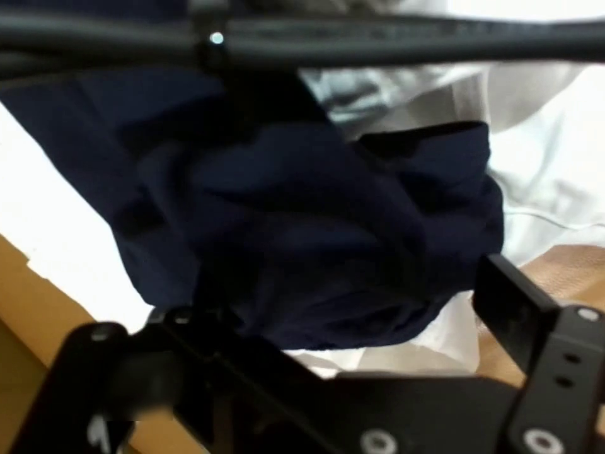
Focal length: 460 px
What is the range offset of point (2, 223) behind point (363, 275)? Point (2, 223) sits 8.8cm further back.
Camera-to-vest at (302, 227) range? About 14.3cm from the camera.
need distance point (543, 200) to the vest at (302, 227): Looks like 12.8cm.
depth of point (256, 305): Looks like 14.4cm.
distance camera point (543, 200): About 21.3cm from the camera.
